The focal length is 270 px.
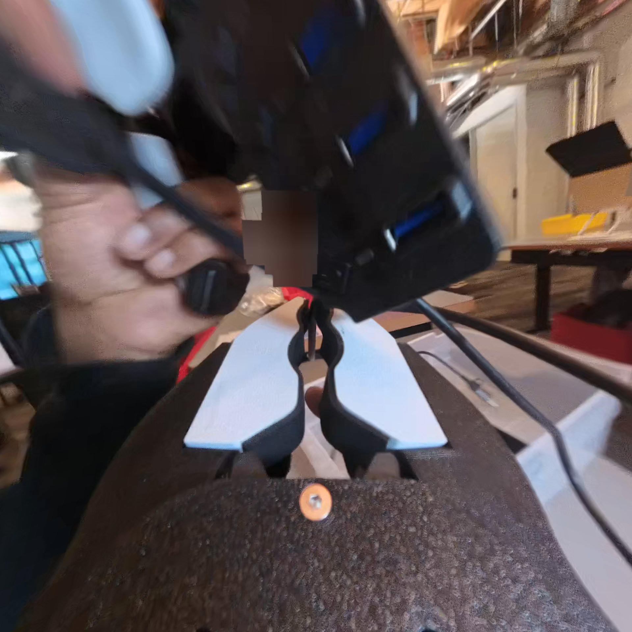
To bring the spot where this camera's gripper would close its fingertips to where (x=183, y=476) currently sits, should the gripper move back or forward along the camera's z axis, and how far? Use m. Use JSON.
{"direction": "back", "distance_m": 0.087}

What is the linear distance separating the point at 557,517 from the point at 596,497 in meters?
0.05

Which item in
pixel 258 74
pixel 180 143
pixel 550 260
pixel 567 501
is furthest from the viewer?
pixel 550 260

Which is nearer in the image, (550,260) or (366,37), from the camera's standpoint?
(366,37)

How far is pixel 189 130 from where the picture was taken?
11.9 cm

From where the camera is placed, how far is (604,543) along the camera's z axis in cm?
21.8

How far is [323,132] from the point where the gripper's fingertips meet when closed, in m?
0.09

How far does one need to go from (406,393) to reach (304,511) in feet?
0.14

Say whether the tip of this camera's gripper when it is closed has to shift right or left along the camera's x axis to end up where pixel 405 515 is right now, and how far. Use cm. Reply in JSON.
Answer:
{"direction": "right", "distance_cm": 1.7}

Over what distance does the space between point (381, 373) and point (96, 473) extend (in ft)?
0.52

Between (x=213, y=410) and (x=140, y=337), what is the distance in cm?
8.9

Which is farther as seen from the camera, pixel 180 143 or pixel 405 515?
pixel 180 143

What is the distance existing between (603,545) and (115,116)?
1.366ft

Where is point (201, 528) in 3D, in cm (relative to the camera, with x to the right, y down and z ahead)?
(-2.0, 3.7, 4.6)

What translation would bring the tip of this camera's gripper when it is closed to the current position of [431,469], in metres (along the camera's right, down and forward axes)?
(0.026, 0.042, -0.086)

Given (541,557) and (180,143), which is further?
(180,143)

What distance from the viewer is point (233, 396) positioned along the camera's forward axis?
75 millimetres

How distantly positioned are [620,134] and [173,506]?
6.582ft

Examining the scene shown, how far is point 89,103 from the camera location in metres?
0.08

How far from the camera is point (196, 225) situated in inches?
4.34

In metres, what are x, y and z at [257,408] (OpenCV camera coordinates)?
(-0.016, 0.025, 0.071)

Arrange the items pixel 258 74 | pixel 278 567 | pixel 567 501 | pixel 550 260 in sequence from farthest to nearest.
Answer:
pixel 550 260, pixel 567 501, pixel 258 74, pixel 278 567

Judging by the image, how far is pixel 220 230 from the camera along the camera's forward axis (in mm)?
109

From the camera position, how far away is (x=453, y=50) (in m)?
3.45

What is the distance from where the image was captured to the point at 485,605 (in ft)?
0.13

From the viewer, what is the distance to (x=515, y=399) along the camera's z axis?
15.0cm

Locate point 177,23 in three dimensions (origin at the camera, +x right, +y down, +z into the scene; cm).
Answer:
(-4.0, -8.4, 7.6)
